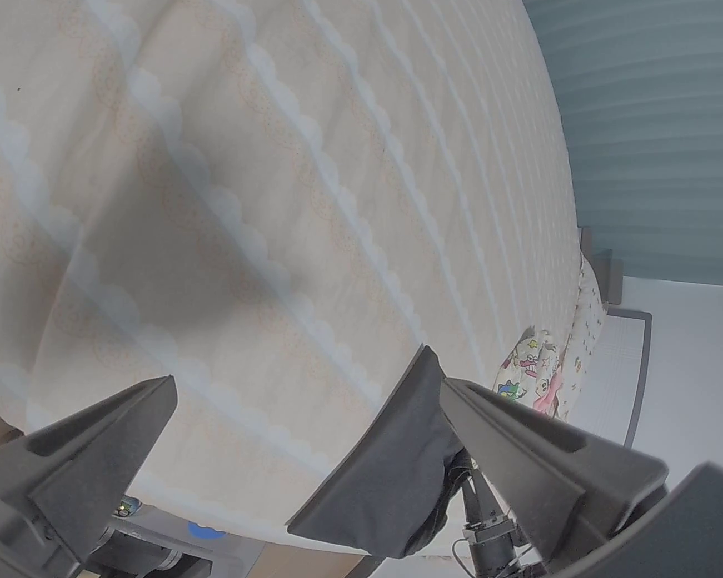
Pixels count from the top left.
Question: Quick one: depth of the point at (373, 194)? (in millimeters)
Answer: 220mm

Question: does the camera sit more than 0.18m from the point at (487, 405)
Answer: No

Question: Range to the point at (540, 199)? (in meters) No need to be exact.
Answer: 0.62m

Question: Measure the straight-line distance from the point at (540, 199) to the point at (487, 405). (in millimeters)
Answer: 708mm

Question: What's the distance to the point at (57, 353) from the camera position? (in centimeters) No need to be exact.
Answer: 9cm

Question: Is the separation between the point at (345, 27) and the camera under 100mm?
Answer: No

